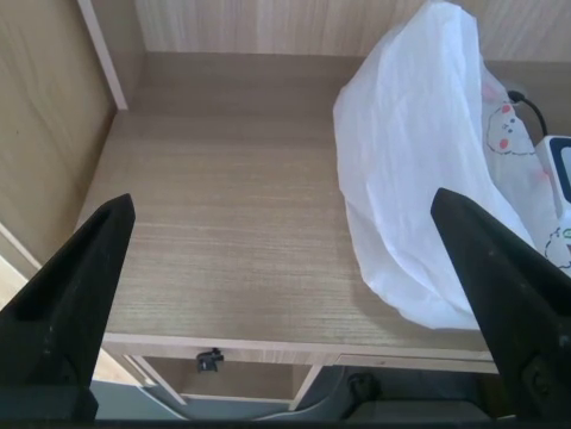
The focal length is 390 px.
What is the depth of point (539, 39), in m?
0.584
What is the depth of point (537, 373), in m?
0.079
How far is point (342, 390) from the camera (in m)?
0.987
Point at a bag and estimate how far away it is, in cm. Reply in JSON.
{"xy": [431, 135], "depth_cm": 32.7}
